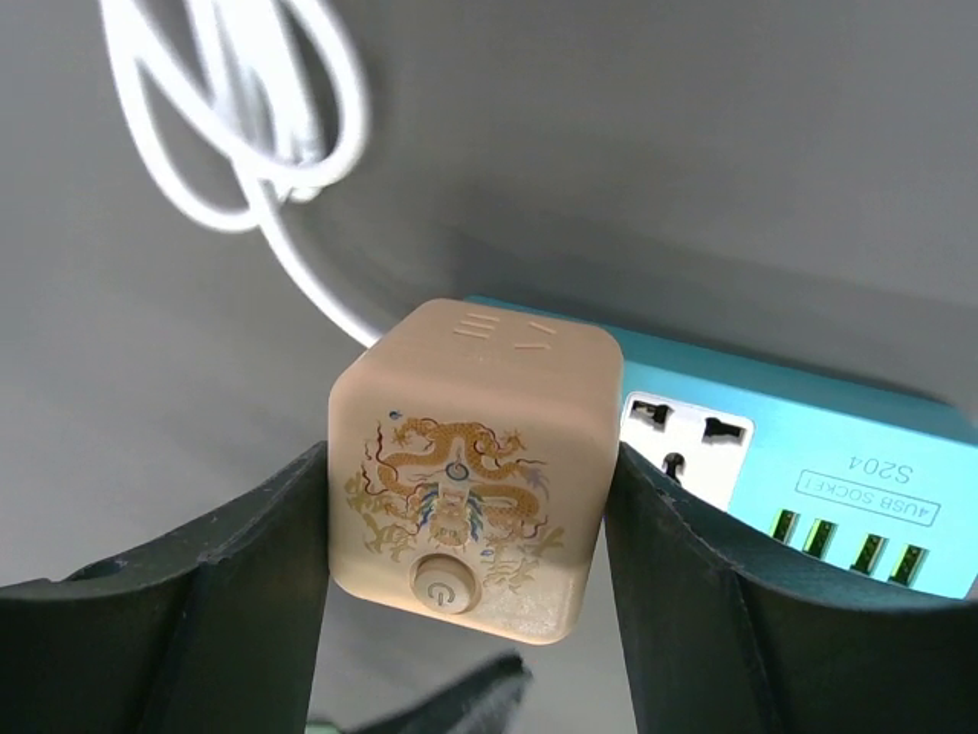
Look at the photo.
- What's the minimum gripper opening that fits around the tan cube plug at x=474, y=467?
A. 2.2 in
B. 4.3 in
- A. 2.2 in
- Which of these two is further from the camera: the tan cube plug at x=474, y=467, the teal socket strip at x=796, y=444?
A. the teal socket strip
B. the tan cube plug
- A. the teal socket strip
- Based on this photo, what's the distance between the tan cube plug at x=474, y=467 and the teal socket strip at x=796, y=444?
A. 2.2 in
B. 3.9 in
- B. 3.9 in
